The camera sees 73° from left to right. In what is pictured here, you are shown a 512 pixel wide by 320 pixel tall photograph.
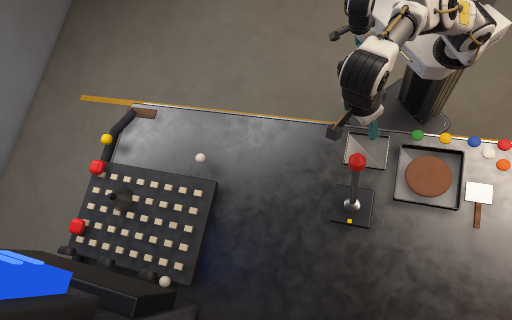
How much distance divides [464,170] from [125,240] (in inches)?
54.57

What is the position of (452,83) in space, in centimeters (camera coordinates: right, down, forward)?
(89.1, -34.7, 156.8)

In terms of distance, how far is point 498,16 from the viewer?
40.23 inches

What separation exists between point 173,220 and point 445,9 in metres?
1.20

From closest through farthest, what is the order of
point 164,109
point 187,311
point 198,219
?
point 187,311 < point 198,219 < point 164,109

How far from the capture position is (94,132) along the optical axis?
9.392 ft

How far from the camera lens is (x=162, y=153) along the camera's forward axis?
163.0 cm

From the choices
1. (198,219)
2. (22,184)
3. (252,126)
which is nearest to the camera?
(198,219)

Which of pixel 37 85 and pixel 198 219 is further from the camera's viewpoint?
pixel 37 85

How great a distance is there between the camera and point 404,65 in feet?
7.65

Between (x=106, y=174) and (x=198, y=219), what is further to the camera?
(x=106, y=174)

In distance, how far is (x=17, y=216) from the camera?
2.82m

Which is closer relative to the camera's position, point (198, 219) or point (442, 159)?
point (442, 159)

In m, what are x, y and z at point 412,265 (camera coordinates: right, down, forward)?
(0.555, 0.374, 1.226)

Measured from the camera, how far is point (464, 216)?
122.8 centimetres

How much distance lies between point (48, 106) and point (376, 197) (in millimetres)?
2970

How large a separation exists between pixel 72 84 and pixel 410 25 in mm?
3143

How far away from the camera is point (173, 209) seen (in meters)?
1.48

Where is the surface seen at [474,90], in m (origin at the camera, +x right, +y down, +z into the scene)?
(1.368, -0.435, 2.167)

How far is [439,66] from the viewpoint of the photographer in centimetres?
102.7

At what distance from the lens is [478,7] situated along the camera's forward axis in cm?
88.8

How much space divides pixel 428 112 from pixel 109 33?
2755 millimetres

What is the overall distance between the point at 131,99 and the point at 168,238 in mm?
1765
